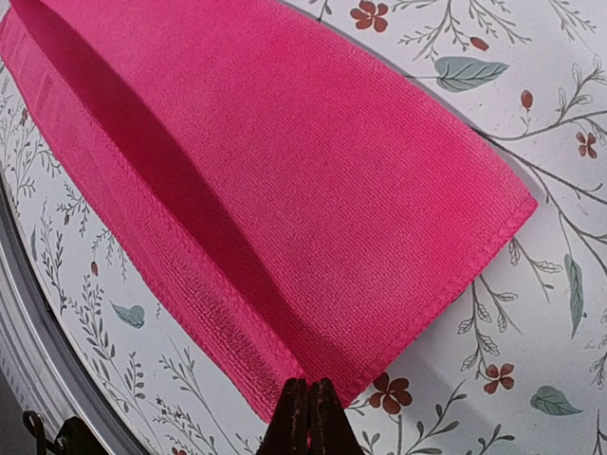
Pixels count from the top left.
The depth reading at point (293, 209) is 12.8 centimeters.
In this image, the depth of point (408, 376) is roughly 11.5 centimeters.
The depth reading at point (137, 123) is 15.3 centimeters.
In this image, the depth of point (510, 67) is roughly 10.5 centimeters.
